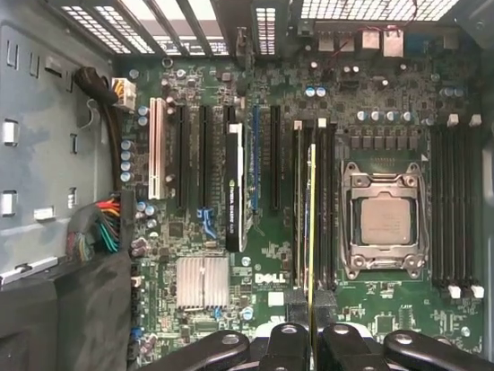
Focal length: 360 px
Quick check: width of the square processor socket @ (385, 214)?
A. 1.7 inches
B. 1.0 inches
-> A
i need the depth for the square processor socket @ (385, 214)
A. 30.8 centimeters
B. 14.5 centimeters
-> A
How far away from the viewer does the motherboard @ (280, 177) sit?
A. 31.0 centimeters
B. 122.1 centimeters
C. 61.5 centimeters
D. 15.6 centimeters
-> A
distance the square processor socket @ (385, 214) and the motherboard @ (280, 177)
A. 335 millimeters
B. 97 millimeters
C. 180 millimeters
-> B
